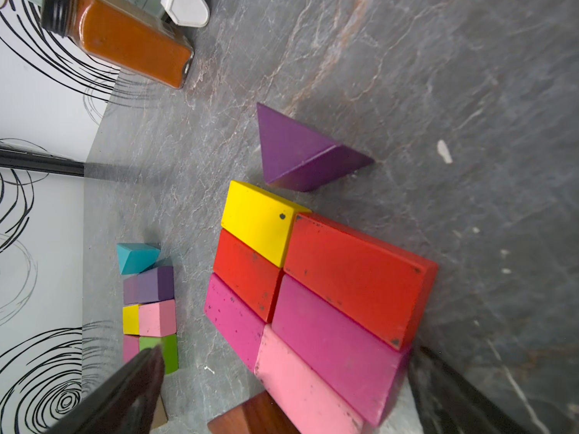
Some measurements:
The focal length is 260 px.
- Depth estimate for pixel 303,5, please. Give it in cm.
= 14.9
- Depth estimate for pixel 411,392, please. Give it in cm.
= 10.1
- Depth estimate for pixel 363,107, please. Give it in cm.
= 12.0
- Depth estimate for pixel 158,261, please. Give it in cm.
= 28.6
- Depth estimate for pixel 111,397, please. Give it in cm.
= 6.9
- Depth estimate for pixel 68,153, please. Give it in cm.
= 68.8
